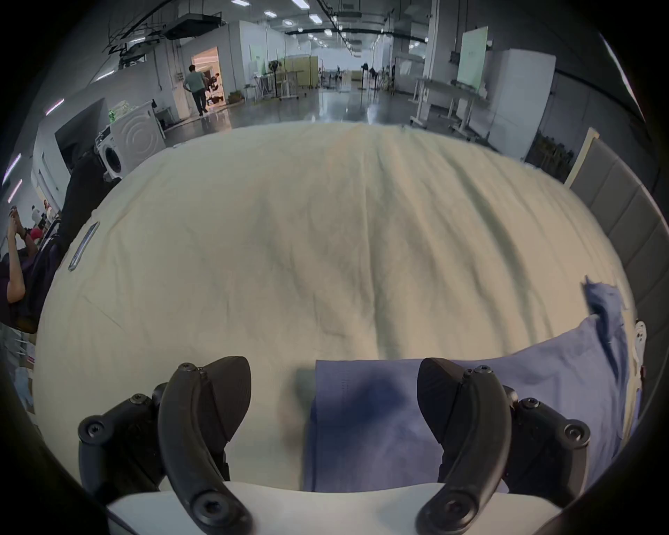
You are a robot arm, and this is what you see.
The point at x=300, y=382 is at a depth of 11.7 cm.
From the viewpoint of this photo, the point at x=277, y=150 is 33.2 cm away.
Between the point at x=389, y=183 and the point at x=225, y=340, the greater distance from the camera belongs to the point at x=389, y=183.
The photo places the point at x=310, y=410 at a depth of 10.6 cm.
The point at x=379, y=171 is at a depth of 27.6 cm.
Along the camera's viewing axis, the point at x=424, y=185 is 26.0 cm out.
